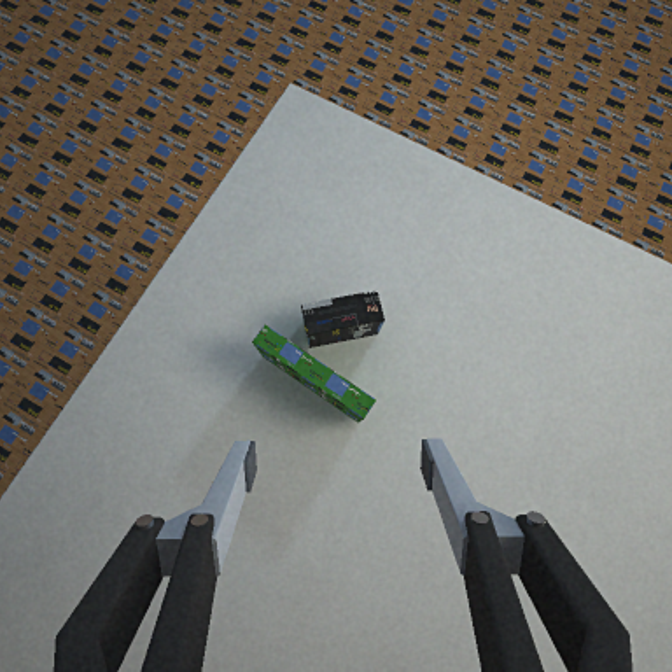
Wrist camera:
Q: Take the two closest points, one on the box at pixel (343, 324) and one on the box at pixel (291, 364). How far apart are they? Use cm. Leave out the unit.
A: 1.6
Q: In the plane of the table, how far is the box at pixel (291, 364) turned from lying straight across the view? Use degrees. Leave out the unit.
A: 34
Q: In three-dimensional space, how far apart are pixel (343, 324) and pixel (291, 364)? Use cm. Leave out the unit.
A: 6.6
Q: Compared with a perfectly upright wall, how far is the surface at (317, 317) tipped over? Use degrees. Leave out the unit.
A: 90
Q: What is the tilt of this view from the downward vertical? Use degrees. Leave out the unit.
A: 14
